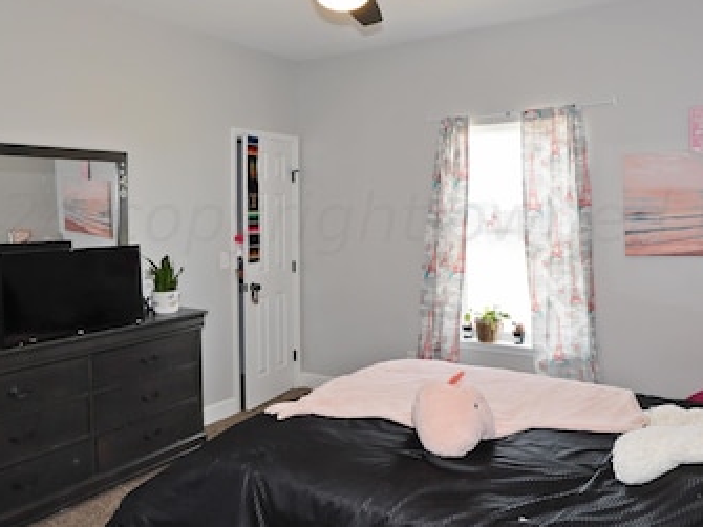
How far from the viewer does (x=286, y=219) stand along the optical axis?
5.06m

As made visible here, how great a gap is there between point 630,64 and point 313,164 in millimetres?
2544

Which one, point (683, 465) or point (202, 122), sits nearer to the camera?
point (683, 465)

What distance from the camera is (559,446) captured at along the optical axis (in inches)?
80.4

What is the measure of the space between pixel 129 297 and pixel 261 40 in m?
2.12

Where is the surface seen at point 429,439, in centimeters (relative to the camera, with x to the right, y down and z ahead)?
(26, 57, 202)

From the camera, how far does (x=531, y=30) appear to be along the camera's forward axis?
3.94m

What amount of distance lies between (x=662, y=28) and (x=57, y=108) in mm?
3575

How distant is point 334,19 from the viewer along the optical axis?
156 inches

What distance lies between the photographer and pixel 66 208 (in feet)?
11.7

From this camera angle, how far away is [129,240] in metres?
3.89

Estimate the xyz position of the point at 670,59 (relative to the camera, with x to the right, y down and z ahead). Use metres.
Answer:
(1.92, -1.22, 3.46)

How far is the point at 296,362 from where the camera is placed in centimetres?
525

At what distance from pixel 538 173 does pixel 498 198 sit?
386 mm

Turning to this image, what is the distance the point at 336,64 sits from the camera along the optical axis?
486cm

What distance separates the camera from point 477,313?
4.45 metres

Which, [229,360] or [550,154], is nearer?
[550,154]

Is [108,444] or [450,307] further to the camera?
[450,307]

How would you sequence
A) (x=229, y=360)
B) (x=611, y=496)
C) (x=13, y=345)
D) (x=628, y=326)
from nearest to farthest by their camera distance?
(x=611, y=496) < (x=13, y=345) < (x=628, y=326) < (x=229, y=360)

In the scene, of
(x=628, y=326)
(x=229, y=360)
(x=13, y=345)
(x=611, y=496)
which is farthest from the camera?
(x=229, y=360)

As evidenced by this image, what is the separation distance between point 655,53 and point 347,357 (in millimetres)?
3149

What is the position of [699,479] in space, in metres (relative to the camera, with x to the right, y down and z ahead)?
(0.92, 0.56, 1.58)

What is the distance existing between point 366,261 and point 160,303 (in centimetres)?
164
